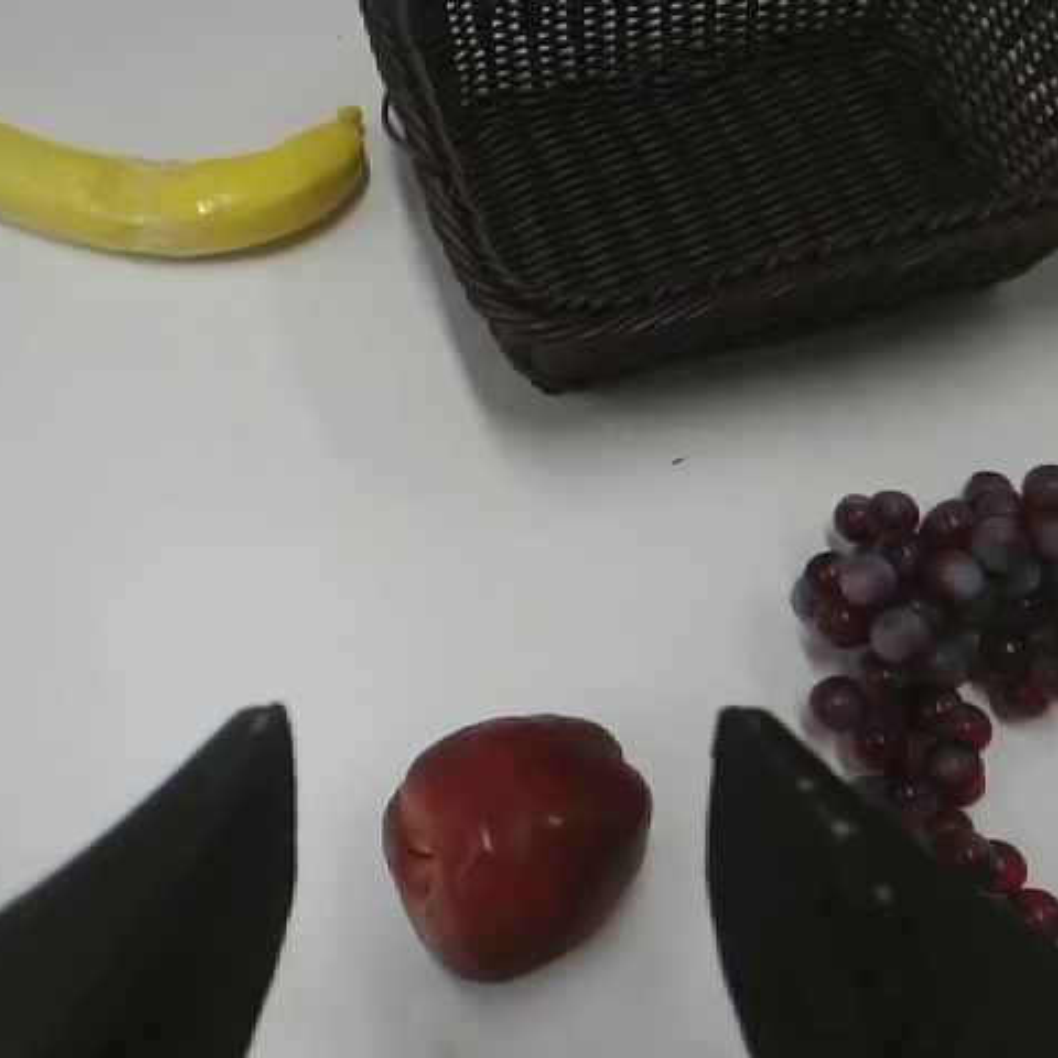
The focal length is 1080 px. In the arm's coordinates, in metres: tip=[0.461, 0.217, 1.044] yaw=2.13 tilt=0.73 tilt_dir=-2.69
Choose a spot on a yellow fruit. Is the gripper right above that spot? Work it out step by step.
Yellow fruit: at (65, 192)
Going straight down, the gripper lands at: (414, 872)
Gap right in the image ≈ -0.149 m
Gap up in the image ≈ 0.258 m
Image right, in the arm's axes = (cos(yaw), sin(yaw)) = (cos(2.13), sin(2.13)) = (-0.531, 0.848)
Image up, in the arm's axes = (-sin(yaw), cos(yaw)) = (-0.848, -0.531)
Move = gap right × image right + gap up × image up = -0.149 × (-0.531, 0.848) + 0.258 × (-0.848, -0.531) = (-0.140, -0.263) m
Target = tip + move = (0.461, 0.217) + (-0.140, -0.263) = (0.321, -0.046) m
Distance to move = √((-0.140)² + (-0.263)²) = 0.298 m
Lined up (within 0.02 m)? 0.298 ≥ 0.02, so no
